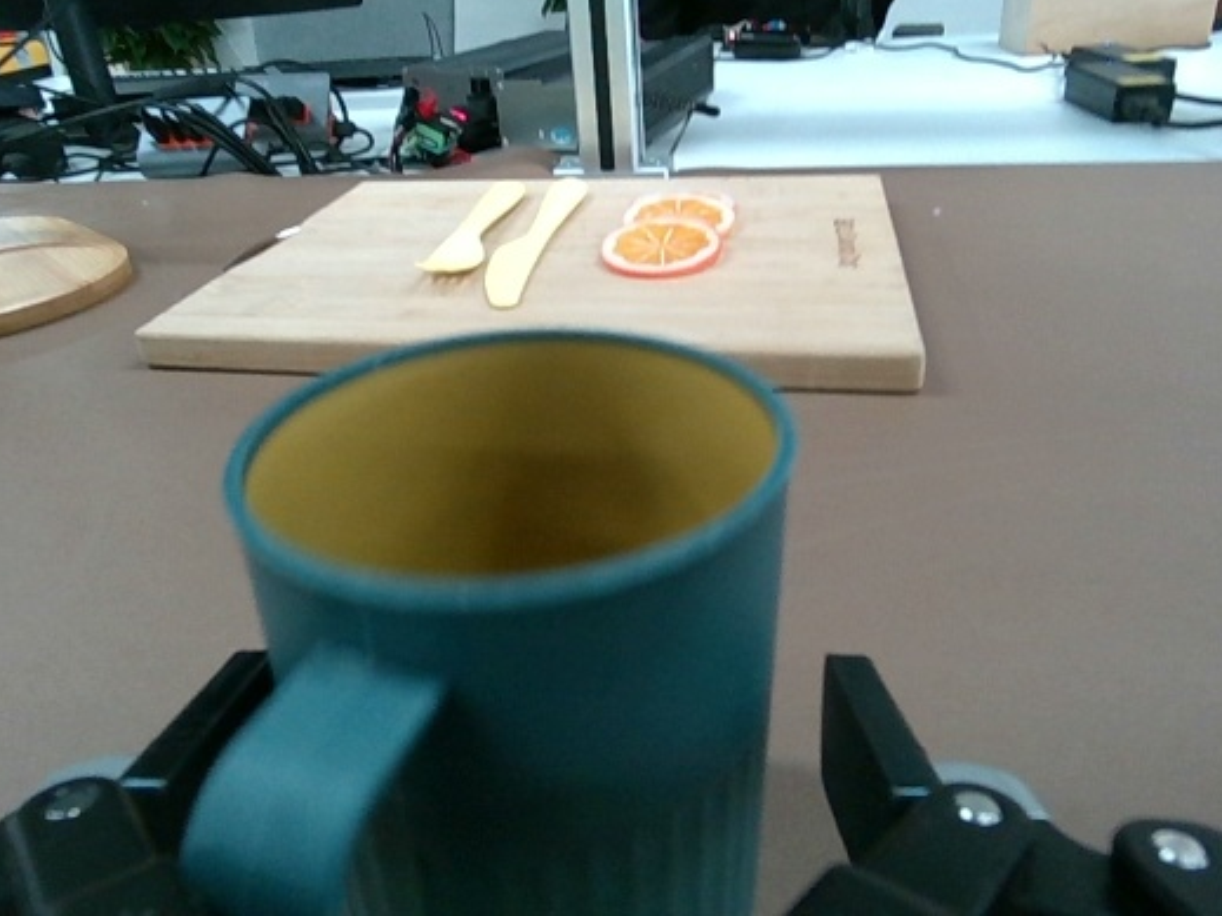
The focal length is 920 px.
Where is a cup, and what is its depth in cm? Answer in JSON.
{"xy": [512, 538], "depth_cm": 16.5}
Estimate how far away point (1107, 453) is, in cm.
29.3
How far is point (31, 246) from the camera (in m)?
0.55
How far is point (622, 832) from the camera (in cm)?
11.2
